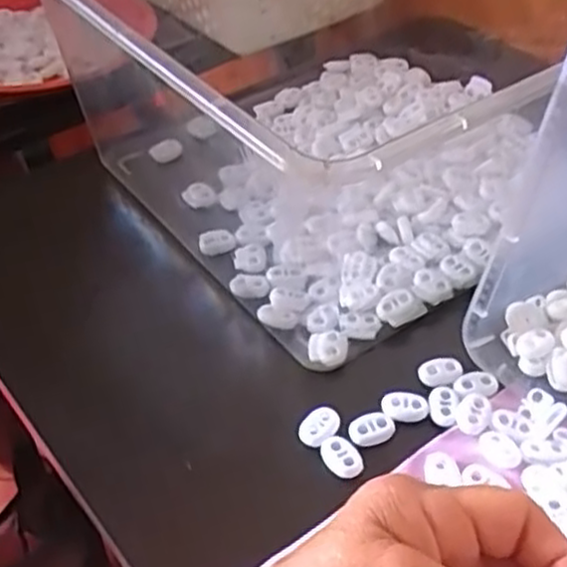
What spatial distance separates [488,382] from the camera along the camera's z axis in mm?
371

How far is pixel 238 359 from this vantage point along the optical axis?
0.398 m

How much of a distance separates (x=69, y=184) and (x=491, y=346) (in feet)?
0.990

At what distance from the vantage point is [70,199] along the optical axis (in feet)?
1.639

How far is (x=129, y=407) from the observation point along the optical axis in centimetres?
37.9

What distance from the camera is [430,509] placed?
241mm

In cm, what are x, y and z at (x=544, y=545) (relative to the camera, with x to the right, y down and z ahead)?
(8.9, 8.9, 24.6)

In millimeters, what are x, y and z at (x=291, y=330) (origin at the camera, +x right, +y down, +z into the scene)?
(5, 26, 399)

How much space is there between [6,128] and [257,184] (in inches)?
8.44

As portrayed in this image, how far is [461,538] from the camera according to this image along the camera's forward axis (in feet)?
0.799

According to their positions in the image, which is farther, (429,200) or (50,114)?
(50,114)

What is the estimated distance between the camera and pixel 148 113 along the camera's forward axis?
1.772ft

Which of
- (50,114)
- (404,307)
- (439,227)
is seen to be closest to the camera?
(404,307)

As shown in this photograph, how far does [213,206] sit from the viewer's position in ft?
1.564

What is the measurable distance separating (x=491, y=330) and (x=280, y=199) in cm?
15.9

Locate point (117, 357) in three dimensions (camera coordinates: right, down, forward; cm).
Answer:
(-9.2, 4.2, 40.9)

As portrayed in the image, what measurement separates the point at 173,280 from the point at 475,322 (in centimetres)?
17.6

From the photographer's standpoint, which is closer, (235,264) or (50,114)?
(235,264)

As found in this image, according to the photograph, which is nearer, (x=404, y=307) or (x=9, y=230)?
(x=404, y=307)

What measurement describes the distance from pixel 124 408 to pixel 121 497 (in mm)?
59

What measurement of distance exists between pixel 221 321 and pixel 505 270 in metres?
0.155

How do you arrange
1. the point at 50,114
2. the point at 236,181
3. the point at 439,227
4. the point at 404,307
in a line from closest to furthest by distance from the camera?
the point at 404,307 → the point at 439,227 → the point at 236,181 → the point at 50,114

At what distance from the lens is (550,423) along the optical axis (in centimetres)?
34.8
